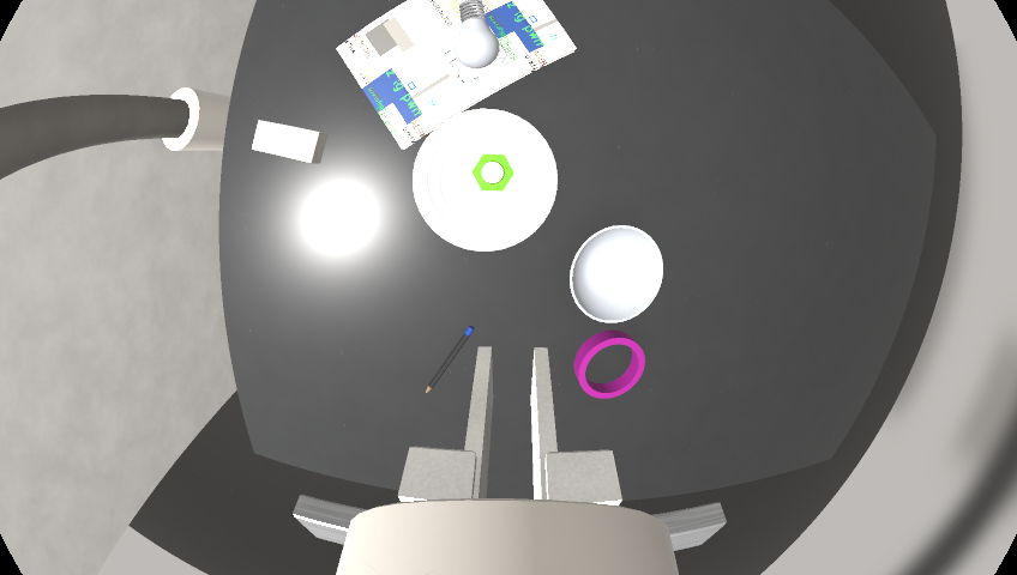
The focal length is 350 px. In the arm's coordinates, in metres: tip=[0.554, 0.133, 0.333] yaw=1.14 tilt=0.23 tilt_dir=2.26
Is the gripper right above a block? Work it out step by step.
Block: pixel (289, 141)
Going straight down, the gripper lands at: (488, 226)
Error right in the picture ≈ -0.226 m
Error up in the picture ≈ 0.111 m
Picture right, in the arm's axes = (cos(yaw), sin(yaw)) = (cos(1.14), sin(1.14)) = (0.418, 0.909)
Picture up, in the arm's axes = (-sin(yaw), cos(yaw)) = (-0.909, 0.418)
Move = error right · picture right + error up · picture up = -0.226 · (0.418, 0.909) + 0.111 · (-0.909, 0.418) = (-0.195, -0.159) m
Target = tip + move = (0.554, 0.133) + (-0.195, -0.159) = (0.359, -0.026) m
Length of the move = √((-0.195)² + (-0.159)²) = 0.252 m
Lined up (within 0.02 m)? 0.252 ≥ 0.02, so no
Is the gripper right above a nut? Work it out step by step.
Nut: pixel (506, 171)
Going straight down, the gripper lands at: (488, 226)
Error right in the picture ≈ 0.019 m
Error up in the picture ≈ 0.061 m
Picture right, in the arm's axes = (cos(yaw), sin(yaw)) = (cos(1.14), sin(1.14)) = (0.418, 0.909)
Picture up, in the arm's axes = (-sin(yaw), cos(yaw)) = (-0.909, 0.418)
Move = error right · picture right + error up · picture up = 0.019 · (0.418, 0.909) + 0.061 · (-0.909, 0.418) = (-0.048, 0.043) m
Target = tip + move = (0.554, 0.133) + (-0.048, 0.043) = (0.506, 0.176) m
Length of the move = √((-0.048)² + 0.043²) = 0.064 m
Lined up (within 0.02 m)? 0.064 ≥ 0.02, so no
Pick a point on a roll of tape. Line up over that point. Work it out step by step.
Roll of tape: pixel (624, 379)
Going straight down, the gripper lands at: (488, 226)
Error right in the picture ≈ 0.187 m
Error up in the picture ≈ -0.211 m
Picture right, in the arm's axes = (cos(yaw), sin(yaw)) = (cos(1.14), sin(1.14)) = (0.418, 0.909)
Picture up, in the arm's axes = (-sin(yaw), cos(yaw)) = (-0.909, 0.418)
Move = error right · picture right + error up · picture up = 0.187 · (0.418, 0.909) + (-0.211) · (-0.909, 0.418) = (0.270, 0.082) m
Target = tip + move = (0.554, 0.133) + (0.270, 0.082) = (0.824, 0.215) m
Length of the move = √(0.270² + 0.082²) = 0.282 m
Already lined up (within 0.02 m)? 0.282 ≥ 0.02, so no
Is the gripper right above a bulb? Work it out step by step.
Bulb: pixel (475, 37)
Going straight down, the gripper lands at: (488, 226)
Error right in the picture ≈ -0.015 m
Error up in the picture ≈ 0.197 m
Picture right, in the arm's axes = (cos(yaw), sin(yaw)) = (cos(1.14), sin(1.14)) = (0.418, 0.909)
Picture up, in the arm's axes = (-sin(yaw), cos(yaw)) = (-0.909, 0.418)
Move = error right · picture right + error up · picture up = -0.015 · (0.418, 0.909) + 0.197 · (-0.909, 0.418) = (-0.185, 0.069) m
Target = tip + move = (0.554, 0.133) + (-0.185, 0.069) = (0.369, 0.202) m
Length of the move = √((-0.185)² + 0.069²) = 0.197 m
Lined up (within 0.02 m)? 0.197 ≥ 0.02, so no
